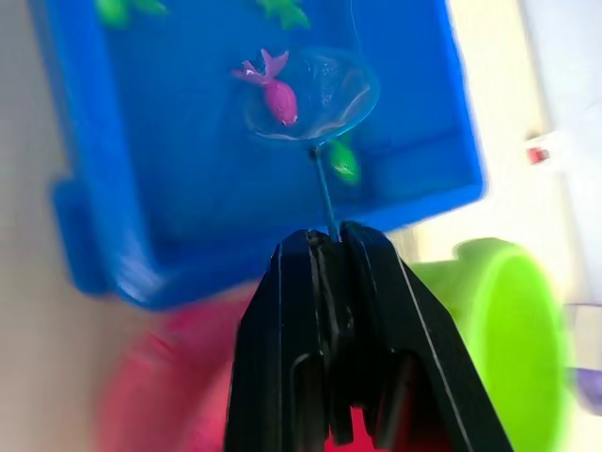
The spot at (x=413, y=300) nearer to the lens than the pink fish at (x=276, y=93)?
Yes.
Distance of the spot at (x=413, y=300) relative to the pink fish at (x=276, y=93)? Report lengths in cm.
16.1 centimetres.
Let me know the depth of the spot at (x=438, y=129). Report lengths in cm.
22.8 centimetres.
